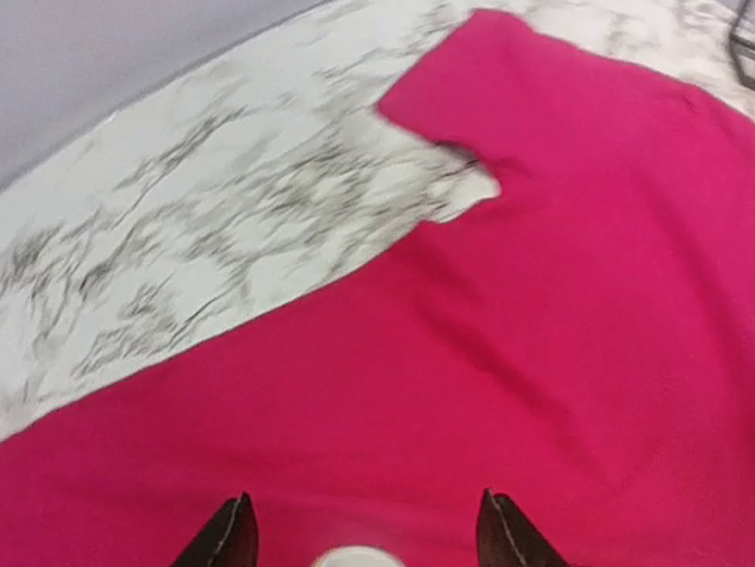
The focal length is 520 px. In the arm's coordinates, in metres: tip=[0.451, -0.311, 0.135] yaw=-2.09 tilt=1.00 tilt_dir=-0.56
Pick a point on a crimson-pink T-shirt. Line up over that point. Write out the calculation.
Crimson-pink T-shirt: at (612, 348)
Where the gripper would land: (353, 536)
Error right in the picture ≈ 0.132 m
Error up in the picture ≈ 0.082 m
Picture right, in the arm's axes = (cos(yaw), sin(yaw)) = (cos(-2.09), sin(-2.09)) = (-0.496, -0.868)
Picture up, in the arm's axes = (-sin(yaw), cos(yaw)) = (0.868, -0.496)
Move = error right · picture right + error up · picture up = 0.132 · (-0.496, -0.868) + 0.082 · (0.868, -0.496) = (0.006, -0.155) m
Target = tip + move = (0.451, -0.311) + (0.006, -0.155) = (0.457, -0.466) m
Distance to move = √(0.006² + (-0.155)²) = 0.155 m
Already lined up (within 0.02 m)? 0.155 ≥ 0.02, so no
